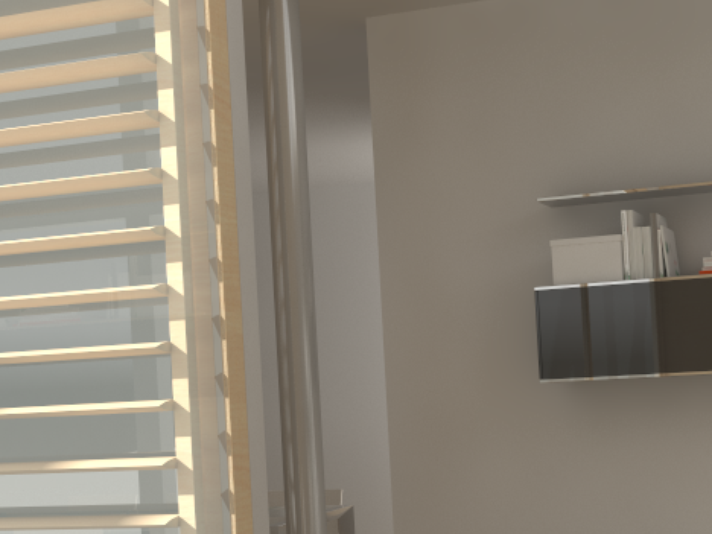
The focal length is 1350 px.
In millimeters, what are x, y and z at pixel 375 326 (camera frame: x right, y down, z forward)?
(128, 395, 8951)

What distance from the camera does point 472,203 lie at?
4.76 m

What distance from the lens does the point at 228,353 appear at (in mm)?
3645

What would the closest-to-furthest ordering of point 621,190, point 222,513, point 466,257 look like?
point 222,513, point 621,190, point 466,257

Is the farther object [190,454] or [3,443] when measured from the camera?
[190,454]

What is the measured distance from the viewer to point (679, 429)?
175 inches

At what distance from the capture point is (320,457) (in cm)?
399

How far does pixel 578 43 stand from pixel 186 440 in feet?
6.90

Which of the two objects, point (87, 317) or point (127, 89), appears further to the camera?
point (127, 89)

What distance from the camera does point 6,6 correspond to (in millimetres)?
2877

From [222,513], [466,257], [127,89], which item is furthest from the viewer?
[466,257]

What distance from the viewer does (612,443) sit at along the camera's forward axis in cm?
452

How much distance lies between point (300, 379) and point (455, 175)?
3.81 feet

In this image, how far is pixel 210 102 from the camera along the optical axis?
12.1ft

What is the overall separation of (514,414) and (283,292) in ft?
3.58

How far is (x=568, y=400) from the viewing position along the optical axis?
4588 mm

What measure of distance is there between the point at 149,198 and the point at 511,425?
6.00ft

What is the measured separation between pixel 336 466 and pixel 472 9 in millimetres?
4782

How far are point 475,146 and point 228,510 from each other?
5.82ft

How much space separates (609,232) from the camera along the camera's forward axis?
15.0 feet

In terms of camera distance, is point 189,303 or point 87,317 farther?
point 189,303

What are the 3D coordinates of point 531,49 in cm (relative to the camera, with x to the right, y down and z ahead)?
(61, -75, 471)

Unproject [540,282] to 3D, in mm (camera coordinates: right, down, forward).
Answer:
(641, 53, 4651)
